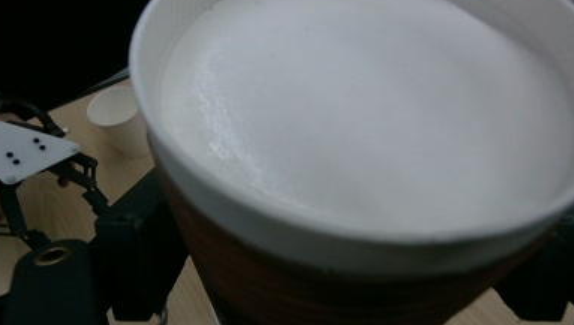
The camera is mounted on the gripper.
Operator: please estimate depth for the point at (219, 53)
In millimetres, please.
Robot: 76 mm
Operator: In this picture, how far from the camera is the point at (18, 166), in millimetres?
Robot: 270 mm
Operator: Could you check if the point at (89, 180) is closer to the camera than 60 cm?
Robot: yes
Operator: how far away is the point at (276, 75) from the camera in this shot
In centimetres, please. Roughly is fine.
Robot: 7 cm
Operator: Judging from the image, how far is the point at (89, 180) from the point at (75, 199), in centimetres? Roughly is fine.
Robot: 14 cm
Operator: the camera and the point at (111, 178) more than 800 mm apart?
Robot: no
